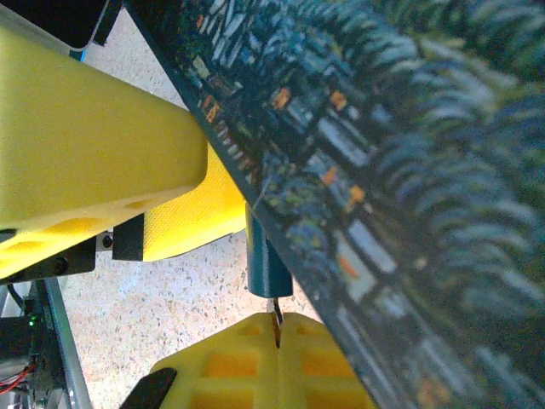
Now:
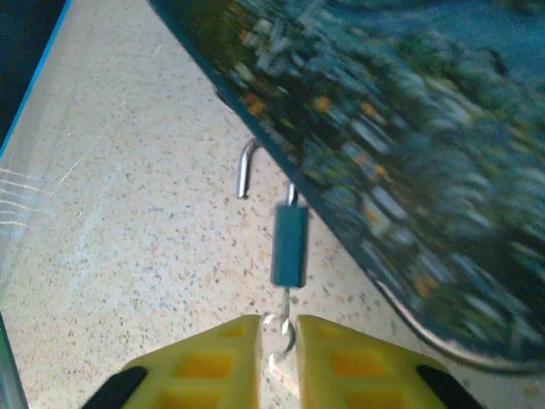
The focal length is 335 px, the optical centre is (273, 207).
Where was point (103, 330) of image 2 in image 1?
[143, 329]
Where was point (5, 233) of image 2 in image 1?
hidden
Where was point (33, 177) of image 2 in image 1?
hidden
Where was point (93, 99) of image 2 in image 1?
hidden
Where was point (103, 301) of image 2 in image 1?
[142, 300]
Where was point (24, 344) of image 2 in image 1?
[82, 335]
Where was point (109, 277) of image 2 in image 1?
[146, 276]
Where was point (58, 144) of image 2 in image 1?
hidden
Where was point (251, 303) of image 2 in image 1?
hidden
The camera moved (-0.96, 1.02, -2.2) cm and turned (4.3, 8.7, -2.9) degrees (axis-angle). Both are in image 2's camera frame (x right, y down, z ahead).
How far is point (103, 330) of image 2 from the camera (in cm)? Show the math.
Same point in image 1: (143, 329)
Lens distortion: small
Without the rotation = (143, 329) rotated by (-4.3, -8.7, 2.9) degrees = (67, 360)
Disparity in x = 67 - 103 = -36 px
Pixels from centre = 67 - 273 = -206 px
Depth = (focal length × move right - pixels from centre × move ahead) / disparity = (335 × (-0.96) - (-206) × (-2.2)) / (-36) = (-321.6 - 453.2) / (-36) = -774.8 / (-36) = 21.5 cm
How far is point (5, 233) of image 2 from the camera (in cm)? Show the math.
Same point in image 1: hidden, so can't triangulate
Estimated depth ≈ 39.8 cm
